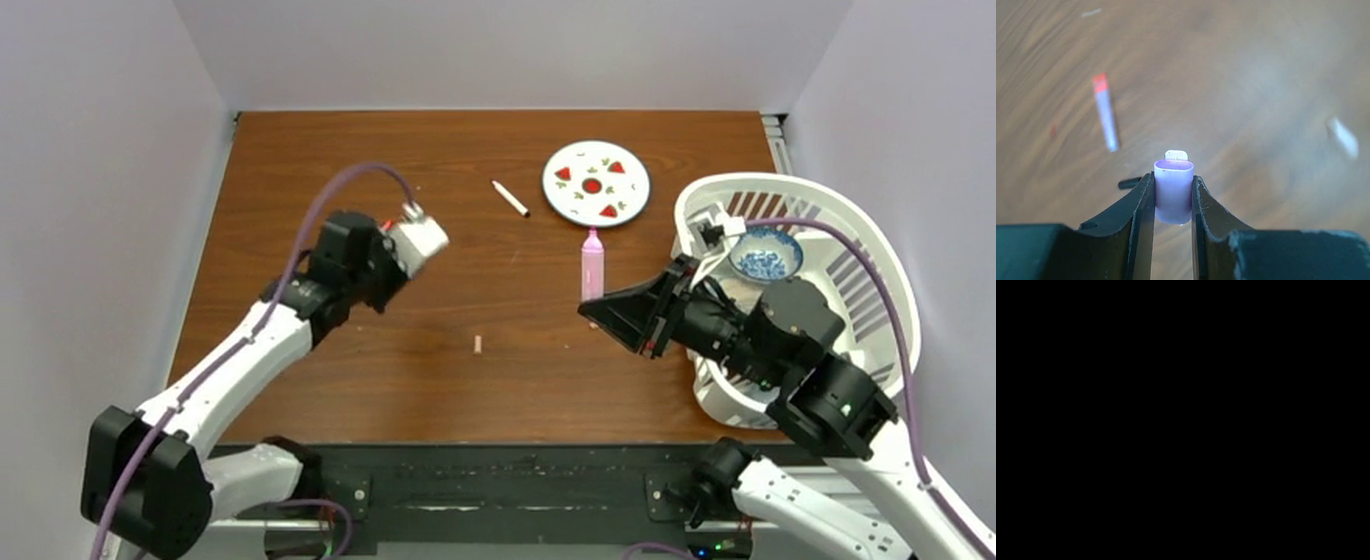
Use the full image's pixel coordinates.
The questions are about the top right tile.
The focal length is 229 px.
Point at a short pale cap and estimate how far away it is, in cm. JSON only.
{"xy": [1172, 195], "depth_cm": 12.8}
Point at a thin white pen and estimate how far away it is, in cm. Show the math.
Position in the image: (1105, 111)
Endpoints: (1098, 74), (1113, 151)
Size in pixels = sqrt((1113 - 1098)**2 + (151 - 74)**2) = 78 px
Real size ~ 10.8 cm
Distance = focal length * real size / size in pixels = 229 * 10.8 / 78 = 31.7 cm
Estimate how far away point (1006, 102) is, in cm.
35.0
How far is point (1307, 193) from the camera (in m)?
0.24
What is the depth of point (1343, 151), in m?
0.24
